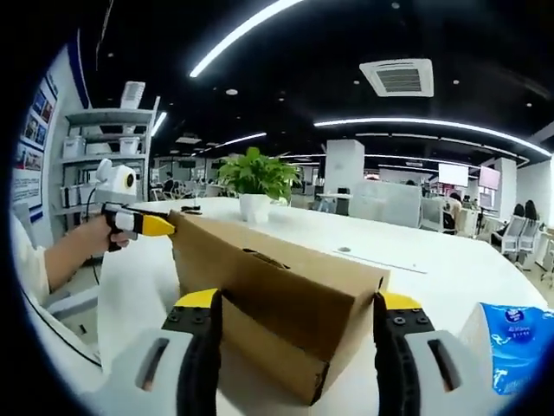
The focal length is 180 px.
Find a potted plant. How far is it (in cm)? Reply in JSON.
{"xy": [258, 177], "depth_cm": 74.0}
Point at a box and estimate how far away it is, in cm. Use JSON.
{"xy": [299, 316], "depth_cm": 8.5}
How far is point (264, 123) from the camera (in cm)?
430.9
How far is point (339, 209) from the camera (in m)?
4.321
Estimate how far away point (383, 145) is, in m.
5.065
